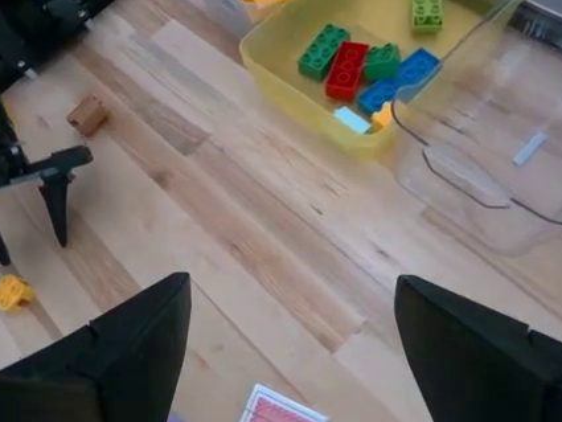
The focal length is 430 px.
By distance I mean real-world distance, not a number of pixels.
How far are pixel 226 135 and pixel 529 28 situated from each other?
35.3 centimetres

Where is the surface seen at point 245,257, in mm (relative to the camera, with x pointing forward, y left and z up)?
(431, 37, -47)

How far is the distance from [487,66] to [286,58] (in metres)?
0.221

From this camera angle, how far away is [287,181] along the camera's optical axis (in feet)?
1.508

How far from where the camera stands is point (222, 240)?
0.442m

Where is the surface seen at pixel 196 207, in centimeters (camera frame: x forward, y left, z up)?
(46.1, 9.2, 0.4)

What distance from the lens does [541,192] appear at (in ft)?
1.379

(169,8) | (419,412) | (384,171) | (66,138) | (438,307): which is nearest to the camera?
(438,307)

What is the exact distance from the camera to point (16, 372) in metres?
0.056

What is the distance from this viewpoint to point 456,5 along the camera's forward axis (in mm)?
516

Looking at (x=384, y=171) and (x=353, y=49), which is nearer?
(x=384, y=171)

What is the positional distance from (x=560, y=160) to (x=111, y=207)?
18.32 inches

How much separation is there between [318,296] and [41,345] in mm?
285

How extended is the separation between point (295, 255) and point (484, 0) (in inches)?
14.15

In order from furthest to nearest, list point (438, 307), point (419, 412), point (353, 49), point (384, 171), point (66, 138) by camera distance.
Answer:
point (66, 138), point (353, 49), point (384, 171), point (419, 412), point (438, 307)

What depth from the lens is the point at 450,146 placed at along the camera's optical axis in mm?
452

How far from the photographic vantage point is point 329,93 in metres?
0.478

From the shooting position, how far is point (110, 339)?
0.067 m

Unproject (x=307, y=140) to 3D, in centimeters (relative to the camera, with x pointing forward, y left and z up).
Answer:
(47.6, -2.8, 7.7)

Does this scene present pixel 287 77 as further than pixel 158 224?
Yes

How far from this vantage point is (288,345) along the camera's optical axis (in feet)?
1.286

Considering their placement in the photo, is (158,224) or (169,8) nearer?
(158,224)

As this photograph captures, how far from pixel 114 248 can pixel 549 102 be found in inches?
18.88
